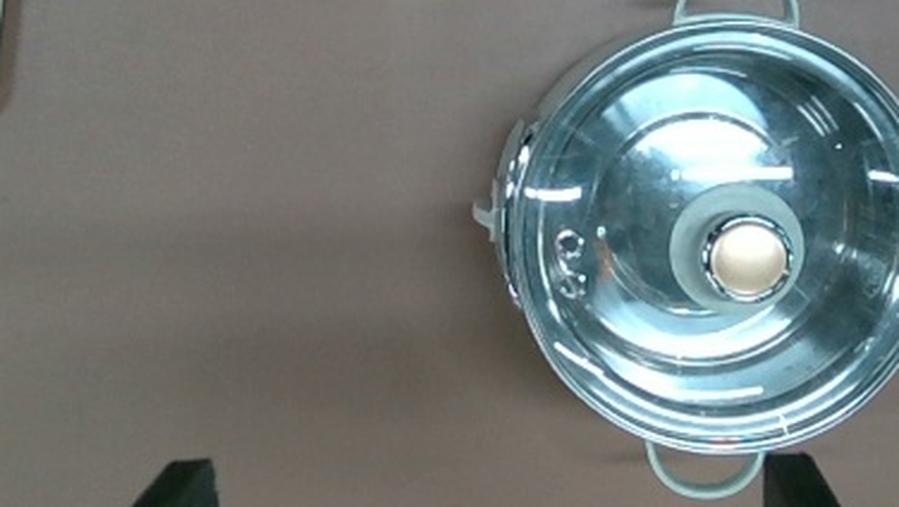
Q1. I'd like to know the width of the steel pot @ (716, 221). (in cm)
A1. The real-world width of the steel pot @ (716, 221) is close to 24.4 cm.

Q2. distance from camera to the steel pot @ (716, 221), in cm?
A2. Along the camera's viewing axis, the steel pot @ (716, 221) is 47.2 cm out.

